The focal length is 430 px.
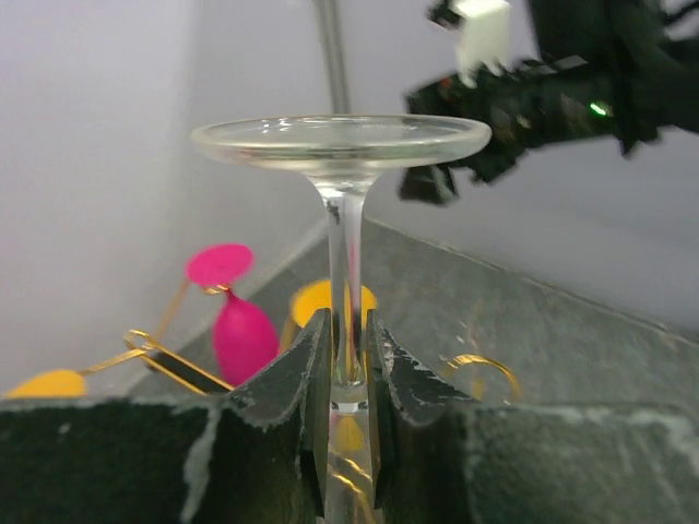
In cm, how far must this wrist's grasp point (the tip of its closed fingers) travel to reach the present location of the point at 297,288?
68.1

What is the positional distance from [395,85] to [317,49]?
0.523ft

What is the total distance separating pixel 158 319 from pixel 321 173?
678 millimetres

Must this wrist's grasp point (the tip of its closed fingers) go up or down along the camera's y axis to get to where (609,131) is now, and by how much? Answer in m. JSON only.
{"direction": "up", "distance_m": 0.108}

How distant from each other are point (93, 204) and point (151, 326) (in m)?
0.222

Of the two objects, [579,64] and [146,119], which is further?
[146,119]

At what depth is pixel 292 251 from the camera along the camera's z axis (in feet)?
2.939

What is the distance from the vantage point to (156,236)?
25.25 inches

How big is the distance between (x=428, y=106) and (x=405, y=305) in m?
0.467

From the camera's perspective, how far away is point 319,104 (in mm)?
830

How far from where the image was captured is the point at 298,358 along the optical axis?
98 mm

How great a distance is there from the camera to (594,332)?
0.667 meters

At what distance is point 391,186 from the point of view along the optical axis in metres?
0.935

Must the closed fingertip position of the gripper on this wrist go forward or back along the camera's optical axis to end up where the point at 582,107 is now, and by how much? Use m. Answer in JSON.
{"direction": "forward", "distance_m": 0.138}

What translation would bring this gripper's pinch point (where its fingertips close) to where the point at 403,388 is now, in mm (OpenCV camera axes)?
(11, 5, -69)

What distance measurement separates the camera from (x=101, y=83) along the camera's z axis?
0.516 metres

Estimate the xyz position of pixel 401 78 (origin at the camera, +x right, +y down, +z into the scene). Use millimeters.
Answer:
(81, -328, 760)

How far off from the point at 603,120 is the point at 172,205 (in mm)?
574

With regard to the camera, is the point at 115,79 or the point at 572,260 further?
the point at 572,260

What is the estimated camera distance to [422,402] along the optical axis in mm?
72

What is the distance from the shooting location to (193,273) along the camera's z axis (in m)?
0.452

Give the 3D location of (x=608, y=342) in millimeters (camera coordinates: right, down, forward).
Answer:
(389, 124, 650)

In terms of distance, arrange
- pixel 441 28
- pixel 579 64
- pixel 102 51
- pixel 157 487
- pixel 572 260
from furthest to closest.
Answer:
pixel 572 260, pixel 102 51, pixel 441 28, pixel 579 64, pixel 157 487

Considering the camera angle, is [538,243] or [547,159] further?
[538,243]

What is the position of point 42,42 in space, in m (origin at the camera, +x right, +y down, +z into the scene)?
(-0.342, -0.239, 0.460)

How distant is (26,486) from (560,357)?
70.6 centimetres

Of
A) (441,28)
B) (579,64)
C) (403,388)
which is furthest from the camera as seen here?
(441,28)
